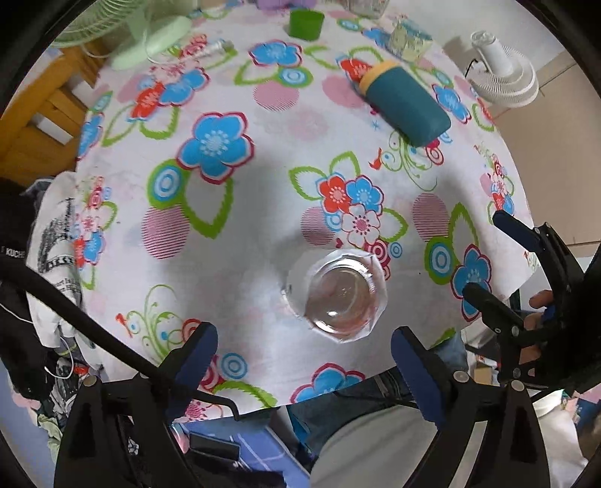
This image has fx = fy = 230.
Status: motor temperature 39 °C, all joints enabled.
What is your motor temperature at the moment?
39 °C
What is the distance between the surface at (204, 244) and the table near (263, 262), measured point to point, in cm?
6.1
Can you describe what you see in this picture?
A clear, round container sits on a table with a colourful flowered cover, with a dark teal bottle-like object, a green cup and fans further back and black gripper parts in the foreground.
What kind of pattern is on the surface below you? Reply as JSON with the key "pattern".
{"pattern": "floral"}
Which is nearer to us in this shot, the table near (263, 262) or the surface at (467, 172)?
table near (263, 262)
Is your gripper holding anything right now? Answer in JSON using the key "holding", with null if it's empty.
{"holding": null}
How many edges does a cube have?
A cube has twelve edges.
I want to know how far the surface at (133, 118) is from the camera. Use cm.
20.1
